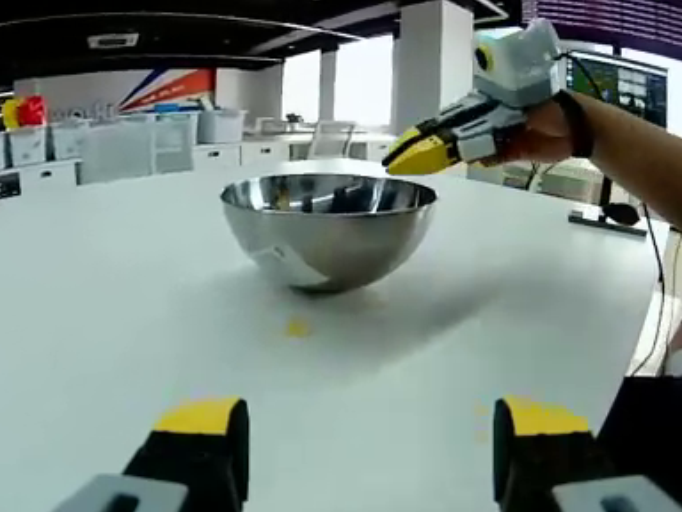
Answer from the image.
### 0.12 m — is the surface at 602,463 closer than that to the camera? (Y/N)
Y

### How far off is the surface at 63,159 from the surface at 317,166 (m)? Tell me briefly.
roughly 1.82 m

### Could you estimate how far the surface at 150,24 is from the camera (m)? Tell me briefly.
I'd estimate 4.57 m.

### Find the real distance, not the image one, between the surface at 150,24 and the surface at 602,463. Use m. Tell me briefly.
Looks like 6.62 m.

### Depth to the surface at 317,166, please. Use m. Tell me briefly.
That's 1.25 m.

